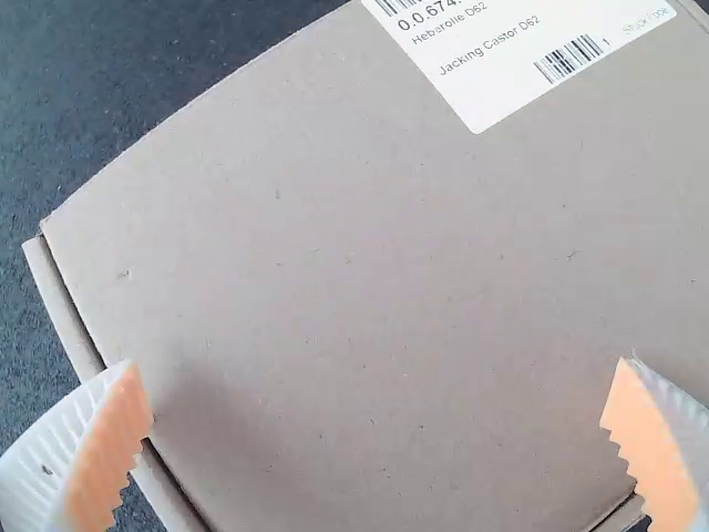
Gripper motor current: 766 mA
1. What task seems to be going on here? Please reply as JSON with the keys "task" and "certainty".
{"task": "possibly approaching or handling a cardboard box with a gripper", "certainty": "low"}
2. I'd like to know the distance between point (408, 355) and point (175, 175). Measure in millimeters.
Approximately 64 mm.
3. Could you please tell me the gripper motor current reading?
The gripper motor current is 766 mA.
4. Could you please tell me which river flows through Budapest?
The Danube flows through Budapest.
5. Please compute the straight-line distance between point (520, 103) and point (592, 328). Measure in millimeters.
Approximately 57 mm.
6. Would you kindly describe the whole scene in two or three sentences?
A brown, closed cardboard box lies at an angle on a dark blue-grey surface and fills most of the view. A white label with barcodes and printed text, including "Jacking Castor D62", is near the top right. Two white gripper fingers with orange, serrated-edged pads reach in from the lower left and lower right.
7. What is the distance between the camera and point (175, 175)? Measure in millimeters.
Approximately 128 mm.
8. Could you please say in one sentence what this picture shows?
The picture shows a close view of a brown cardboard box with a white printed label, with two gripper fingers at the lower edges of the frame.
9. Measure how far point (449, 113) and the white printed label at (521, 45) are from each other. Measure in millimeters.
Approximately 30 mm.
